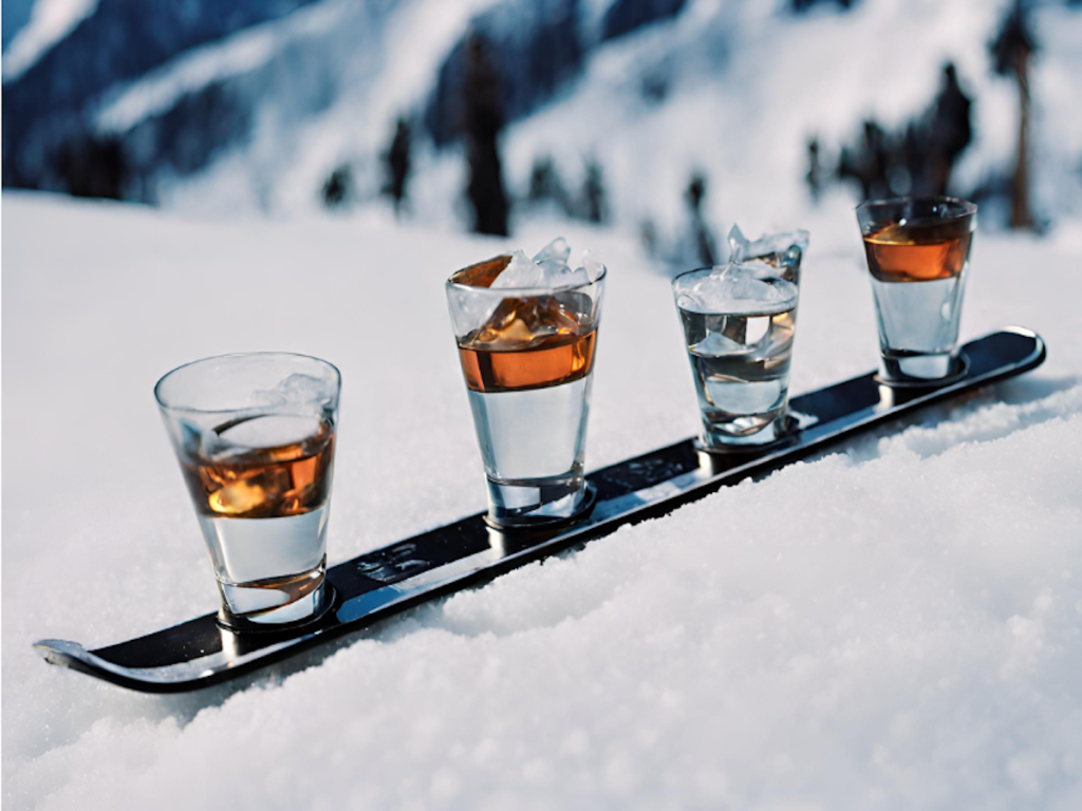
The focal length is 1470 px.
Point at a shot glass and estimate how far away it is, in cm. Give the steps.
Position in the image: (528, 381)
Edges: (522, 255), (537, 525)
Size in the image = √((537 - 522)² + (525 - 255)²) = 270 px
Actual size ≈ 8.9 cm
Distance = focal length · actual size / size in the image = 1470 · 8.9 / 270 = 48.5 cm
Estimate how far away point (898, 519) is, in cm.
47.7
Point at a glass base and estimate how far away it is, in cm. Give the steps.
Position in the image: (274, 599)
Edges: (222, 610), (325, 588)
Size in the image = √((325 - 222)² + (610 - 588)²) = 105 px
Actual size ≈ 3.2 cm
Distance = focal length · actual size / size in the image = 1470 · 3.2 / 105 = 44.8 cm
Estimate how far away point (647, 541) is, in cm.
47.5
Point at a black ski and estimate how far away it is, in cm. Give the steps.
Position in the image: (497, 554)
Edges: (50, 661), (1042, 343)
Size in the image = √((1042 - 50)² + (661 - 343)²) = 1042 px
Actual size ≈ 34.1 cm
Distance = focal length · actual size / size in the image = 1470 · 34.1 / 1042 = 48.1 cm
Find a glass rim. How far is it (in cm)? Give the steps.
Position in the image: (231, 358)
Edges: (153, 393), (333, 364)
Size in the image = √((333 - 153)² + (393 - 364)²) = 182 px
Actual size ≈ 5.6 cm
Distance = focal length · actual size / size in the image = 1470 · 5.6 / 182 = 45.2 cm
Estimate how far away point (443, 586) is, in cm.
45.7
